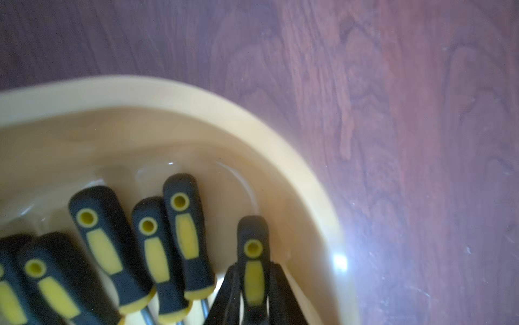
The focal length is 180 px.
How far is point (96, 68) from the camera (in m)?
0.094
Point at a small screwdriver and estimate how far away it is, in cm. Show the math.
Pixel: (182, 202)
Opposite edges: (177, 249), (205, 242)
Apparent size = √((205 - 177)² + (249 - 242)²) = 29 px
True size ≈ 1.4 cm
Distance = focal length × true size / apparent size = 180 × 1.4 / 29 = 8.7 cm
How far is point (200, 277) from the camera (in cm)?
9.3
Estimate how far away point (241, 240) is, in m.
0.075
